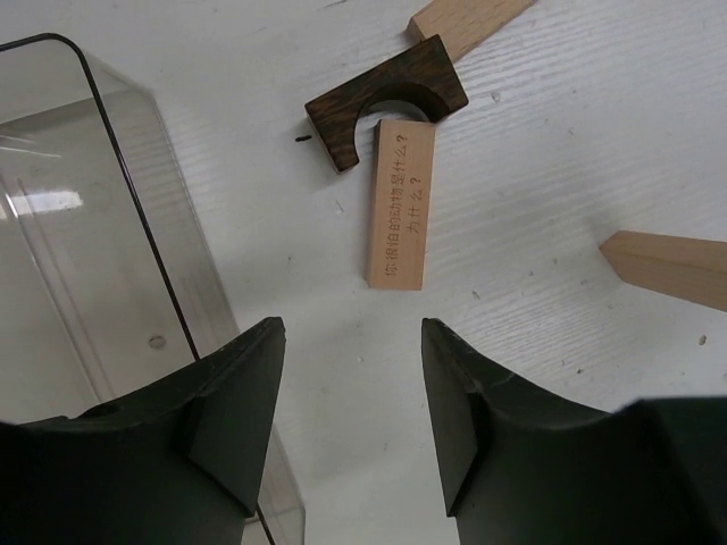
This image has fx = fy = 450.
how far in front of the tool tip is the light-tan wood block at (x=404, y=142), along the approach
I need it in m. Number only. 0.085
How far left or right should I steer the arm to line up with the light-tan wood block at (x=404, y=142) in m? right by 0.023
